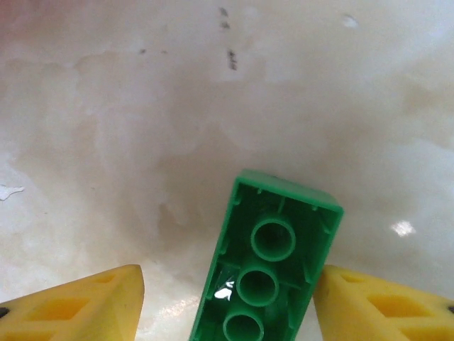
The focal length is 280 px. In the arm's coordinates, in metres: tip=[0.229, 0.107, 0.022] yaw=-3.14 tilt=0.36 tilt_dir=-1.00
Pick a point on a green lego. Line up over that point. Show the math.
Green lego: pixel (281, 223)
Going straight down, the gripper lands at: (229, 277)
Offset right in the picture ≈ 0.016 m
Offset up in the picture ≈ 0.023 m
Picture right, in the arm's axes = (cos(yaw), sin(yaw)) = (cos(-3.14), sin(-3.14)) = (-1.000, -0.002)
Picture up, in the arm's axes = (-sin(yaw), cos(yaw)) = (0.002, -1.000)
Move = offset right × picture right + offset up × picture up = 0.016 × (-1.000, -0.002) + 0.023 × (0.002, -1.000) = (-0.016, -0.023) m
Target = tip + move = (0.229, 0.107) + (-0.016, -0.023) = (0.213, 0.084) m
Length of the move = √((-0.016)² + (-0.023)²) = 0.028 m
Lined up to begin with (within 0.02 m)? 0.028 ≥ 0.02, so no
